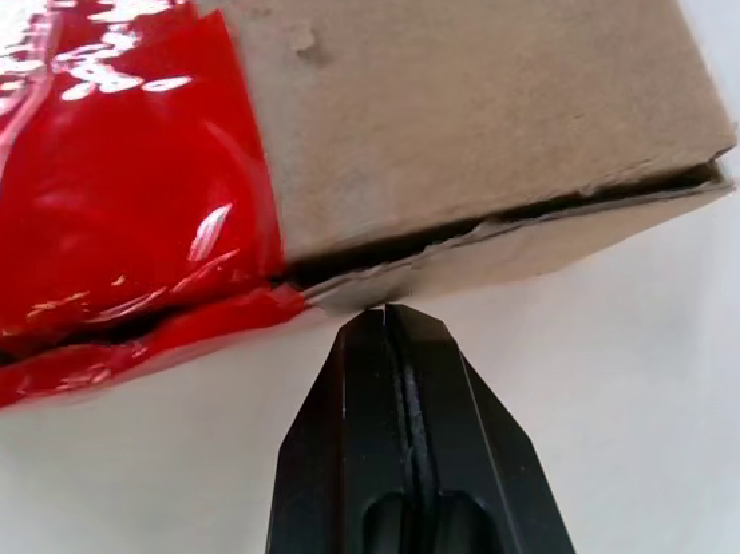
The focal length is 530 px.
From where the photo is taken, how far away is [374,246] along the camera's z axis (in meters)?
0.07

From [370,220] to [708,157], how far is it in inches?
1.70

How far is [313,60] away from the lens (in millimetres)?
71

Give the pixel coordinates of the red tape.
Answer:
(101, 175)

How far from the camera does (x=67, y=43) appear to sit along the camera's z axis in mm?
75

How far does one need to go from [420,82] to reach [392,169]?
13 millimetres

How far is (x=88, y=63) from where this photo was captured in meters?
0.07

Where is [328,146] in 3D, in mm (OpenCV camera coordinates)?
(-5, -16, 67)

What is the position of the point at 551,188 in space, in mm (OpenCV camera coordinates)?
(22, -11, 65)

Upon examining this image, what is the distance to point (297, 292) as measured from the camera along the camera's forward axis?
0.222ft

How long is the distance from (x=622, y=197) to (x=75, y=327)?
71 mm

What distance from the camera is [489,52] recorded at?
0.07 m

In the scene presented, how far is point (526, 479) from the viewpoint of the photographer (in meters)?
0.06

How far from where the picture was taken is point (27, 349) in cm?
6.3
